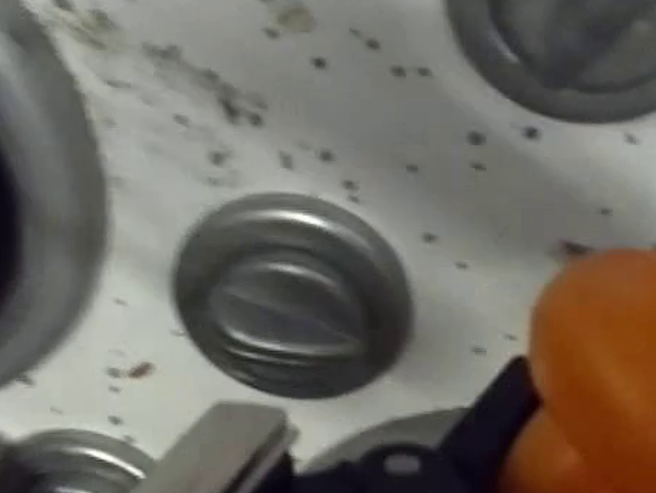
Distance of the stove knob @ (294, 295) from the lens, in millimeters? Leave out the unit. 230
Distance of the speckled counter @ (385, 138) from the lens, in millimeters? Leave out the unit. 211
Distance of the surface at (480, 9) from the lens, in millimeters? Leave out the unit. 188
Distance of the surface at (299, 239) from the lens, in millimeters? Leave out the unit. 224
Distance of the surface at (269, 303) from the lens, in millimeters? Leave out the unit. 232
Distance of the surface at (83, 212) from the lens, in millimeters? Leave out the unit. 228
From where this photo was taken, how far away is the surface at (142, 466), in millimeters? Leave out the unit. 270
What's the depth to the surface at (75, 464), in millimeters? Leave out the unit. 272
